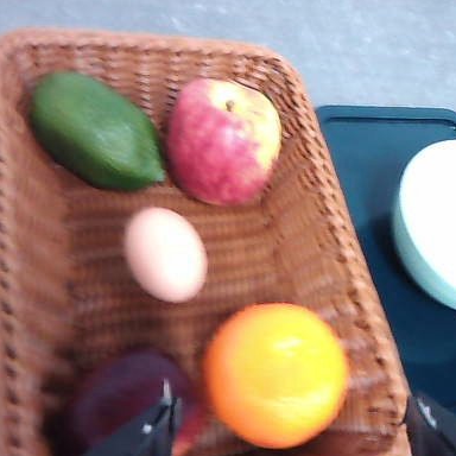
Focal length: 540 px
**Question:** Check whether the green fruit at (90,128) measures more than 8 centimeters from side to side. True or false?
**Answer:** false

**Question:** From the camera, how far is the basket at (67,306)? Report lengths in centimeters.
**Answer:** 30.7 centimeters

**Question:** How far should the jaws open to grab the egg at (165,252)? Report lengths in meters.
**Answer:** 0.043 meters

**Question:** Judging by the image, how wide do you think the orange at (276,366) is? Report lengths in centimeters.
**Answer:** 7.7 centimeters

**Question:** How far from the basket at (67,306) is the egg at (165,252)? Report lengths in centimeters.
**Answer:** 6.5 centimeters

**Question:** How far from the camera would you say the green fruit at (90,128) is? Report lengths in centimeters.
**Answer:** 31.0 centimeters

